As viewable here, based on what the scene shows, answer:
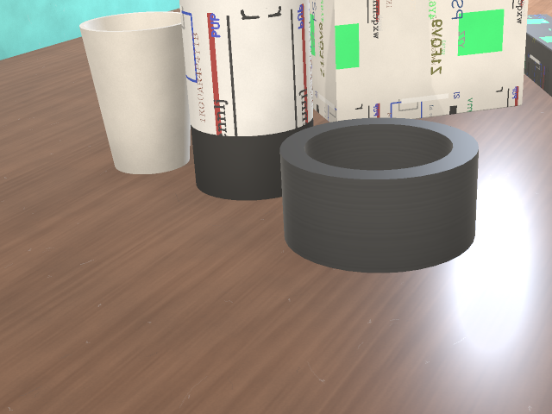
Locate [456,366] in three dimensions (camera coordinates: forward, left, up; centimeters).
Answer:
(33.1, -7.1, -6.2)

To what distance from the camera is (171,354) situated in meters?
0.350

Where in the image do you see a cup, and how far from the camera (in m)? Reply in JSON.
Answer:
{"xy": [141, 88], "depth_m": 0.530}

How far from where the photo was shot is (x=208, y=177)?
0.512 metres

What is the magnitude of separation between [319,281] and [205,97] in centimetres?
14.5

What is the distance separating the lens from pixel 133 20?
577mm

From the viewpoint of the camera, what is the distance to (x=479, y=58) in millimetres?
640

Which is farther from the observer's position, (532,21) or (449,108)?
(532,21)

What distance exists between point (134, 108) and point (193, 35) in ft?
0.253

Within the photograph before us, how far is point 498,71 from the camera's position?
2.125 ft

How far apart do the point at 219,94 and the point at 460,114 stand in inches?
9.45

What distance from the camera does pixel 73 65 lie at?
885mm

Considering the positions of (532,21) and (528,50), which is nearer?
(528,50)

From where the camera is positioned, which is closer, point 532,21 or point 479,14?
point 479,14

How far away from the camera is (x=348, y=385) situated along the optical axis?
1.060 feet

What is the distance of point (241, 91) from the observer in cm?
48.1

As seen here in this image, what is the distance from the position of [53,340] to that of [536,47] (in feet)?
1.664

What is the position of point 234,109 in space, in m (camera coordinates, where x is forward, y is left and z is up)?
(0.485, 0.024, 0.055)
